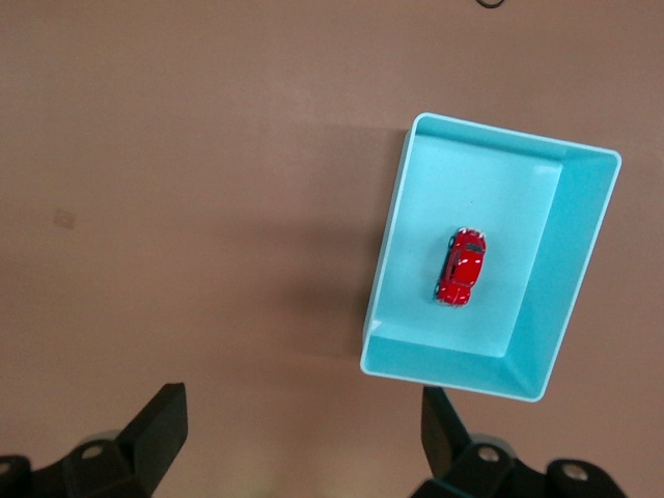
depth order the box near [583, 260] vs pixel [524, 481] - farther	box near [583, 260]
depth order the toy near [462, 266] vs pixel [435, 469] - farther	toy near [462, 266]
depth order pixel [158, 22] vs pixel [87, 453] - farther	pixel [158, 22]
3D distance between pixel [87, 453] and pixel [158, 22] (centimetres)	56.3
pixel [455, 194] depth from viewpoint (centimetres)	55.6
